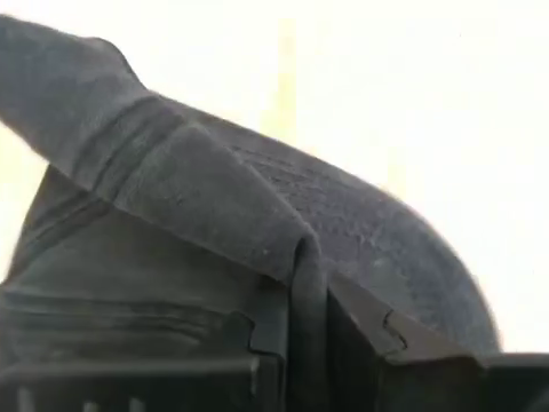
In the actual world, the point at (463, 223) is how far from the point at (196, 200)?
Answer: 134 mm.
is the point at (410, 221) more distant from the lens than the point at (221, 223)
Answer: Yes.
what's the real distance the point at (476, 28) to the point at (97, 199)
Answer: 200 mm.
